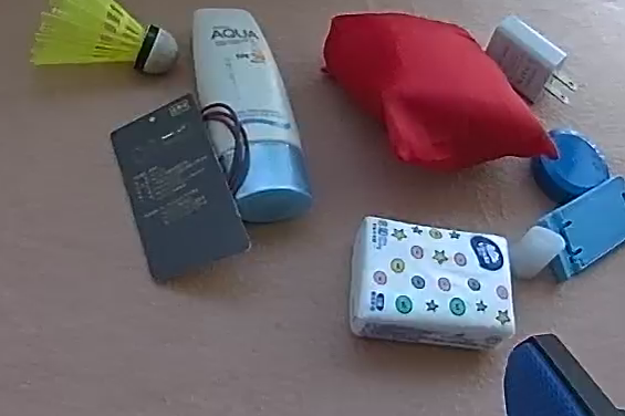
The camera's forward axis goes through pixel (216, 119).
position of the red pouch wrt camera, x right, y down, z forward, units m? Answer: (0.110, -0.014, 0.329)
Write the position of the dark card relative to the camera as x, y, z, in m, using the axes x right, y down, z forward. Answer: (-0.018, 0.041, 0.320)
